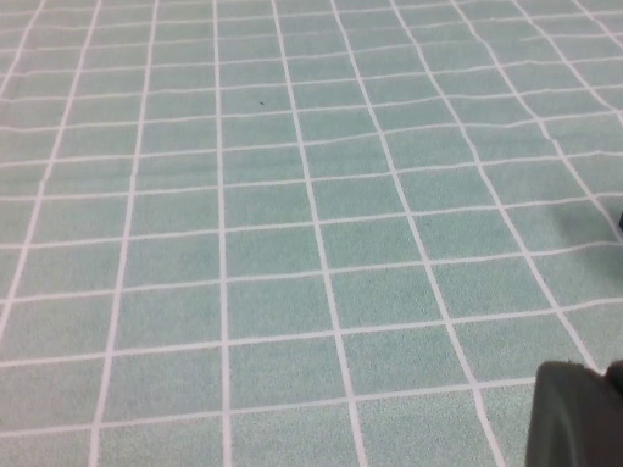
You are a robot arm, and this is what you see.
- How much distance separates the camera from the spot at pixel <82, 455>? A rough figure will do.
- 267 mm
- For the spot at pixel <302, 307> and the spot at pixel <201, 143>, which is farther from the camera?
- The spot at pixel <201, 143>
- Which lies at the greater depth: the spot at pixel <467, 322> or the spot at pixel <277, 231>?
- The spot at pixel <277, 231>
- Give me the range from the camera to the spot at pixel <507, 382>. A rough figure will do.
- 287 mm
- Between the spot at pixel <467, 322> and the spot at pixel <277, 231>, what's the distance? A rough figure will do.
- 109 mm
- the spot at pixel <57, 454> further than 500 mm from cam
- No
